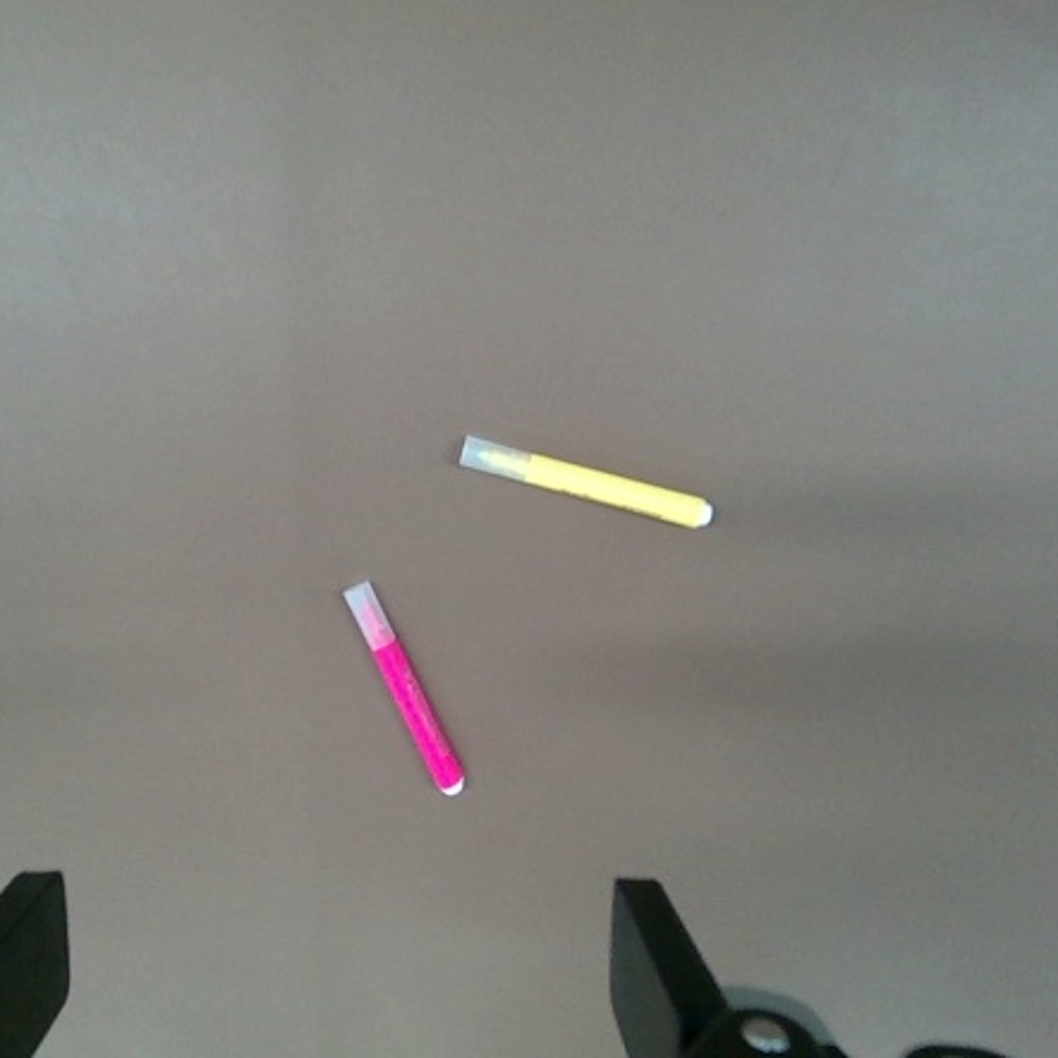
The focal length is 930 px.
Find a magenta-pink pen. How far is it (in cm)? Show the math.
Position in the image: (365, 606)
Opposite edges: (354, 585), (458, 793)
Size in pixels = √((458 − 354)² + (793 − 585)²) = 233 px
True size ≈ 13.4 cm
Distance = focal length × true size / size in pixels = 930 × 13.4 / 233 = 53.5 cm
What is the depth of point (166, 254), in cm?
46.5
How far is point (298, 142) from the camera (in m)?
0.447
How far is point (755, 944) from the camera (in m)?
0.549
